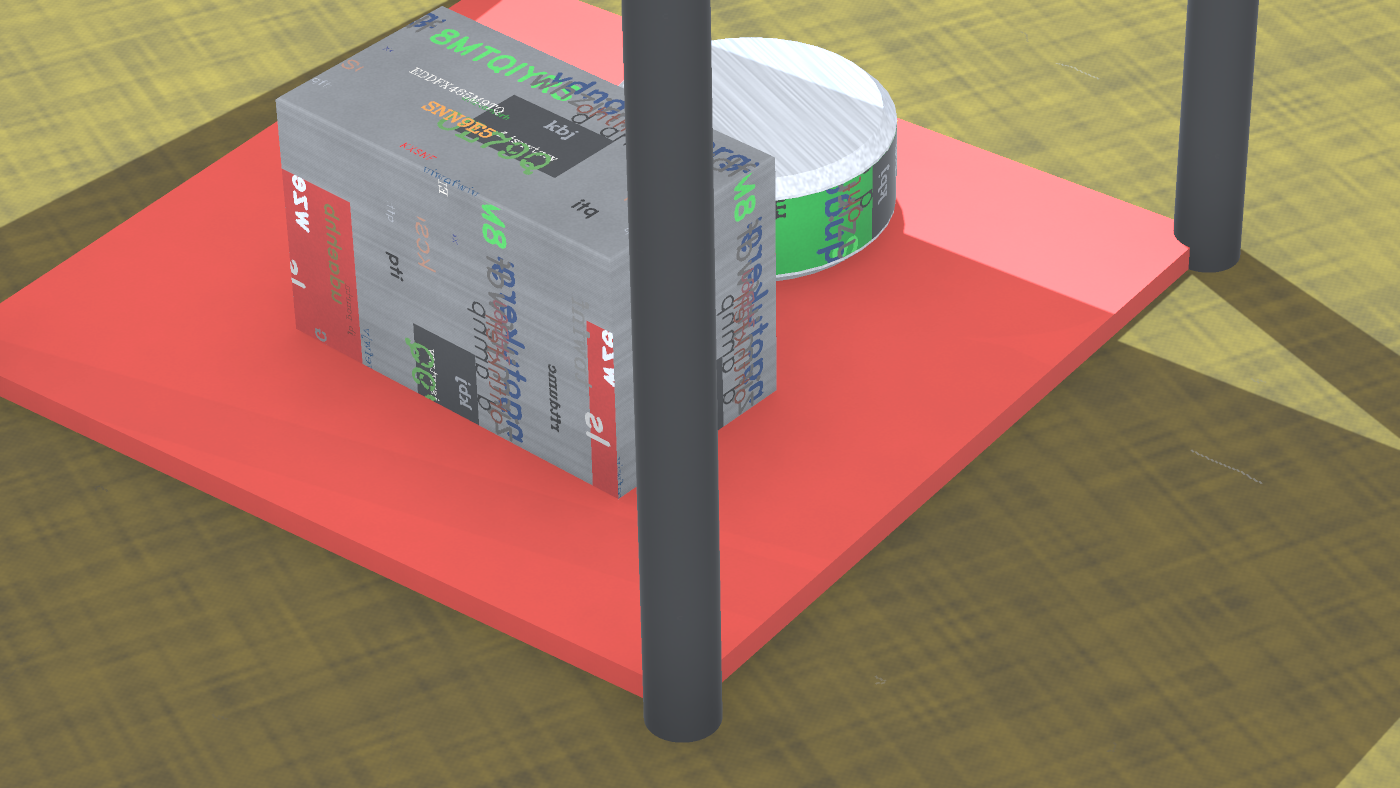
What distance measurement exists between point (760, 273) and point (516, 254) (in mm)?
70

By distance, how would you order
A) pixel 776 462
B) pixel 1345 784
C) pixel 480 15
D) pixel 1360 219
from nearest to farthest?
pixel 1345 784
pixel 776 462
pixel 1360 219
pixel 480 15

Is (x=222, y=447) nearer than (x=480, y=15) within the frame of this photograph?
Yes

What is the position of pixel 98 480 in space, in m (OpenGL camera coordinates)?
(-0.162, -0.023, -1.102)

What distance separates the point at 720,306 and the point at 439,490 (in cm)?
8.9

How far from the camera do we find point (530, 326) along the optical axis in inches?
42.09

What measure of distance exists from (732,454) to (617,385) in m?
0.051

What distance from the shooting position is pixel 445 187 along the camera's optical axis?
1066 millimetres

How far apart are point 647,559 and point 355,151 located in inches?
6.59

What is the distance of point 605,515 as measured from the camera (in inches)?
42.26

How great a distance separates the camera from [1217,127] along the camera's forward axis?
114.5cm

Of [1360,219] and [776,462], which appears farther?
[1360,219]

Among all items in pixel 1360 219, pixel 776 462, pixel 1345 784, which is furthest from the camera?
pixel 1360 219

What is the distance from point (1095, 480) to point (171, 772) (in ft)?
0.860

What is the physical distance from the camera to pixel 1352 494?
1088 mm

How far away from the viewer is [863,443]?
3.600 ft

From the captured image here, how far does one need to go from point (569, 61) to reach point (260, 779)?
332 millimetres

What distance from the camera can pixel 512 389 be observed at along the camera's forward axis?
108.7 cm

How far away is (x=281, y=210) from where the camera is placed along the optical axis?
1.195 meters

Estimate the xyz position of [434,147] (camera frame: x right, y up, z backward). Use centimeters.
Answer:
(-7.0, 6.5, -107.8)

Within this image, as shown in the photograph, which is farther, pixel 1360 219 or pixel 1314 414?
pixel 1360 219

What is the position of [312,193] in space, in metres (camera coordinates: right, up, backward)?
(-0.105, 0.054, -1.108)

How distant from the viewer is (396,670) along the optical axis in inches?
40.74
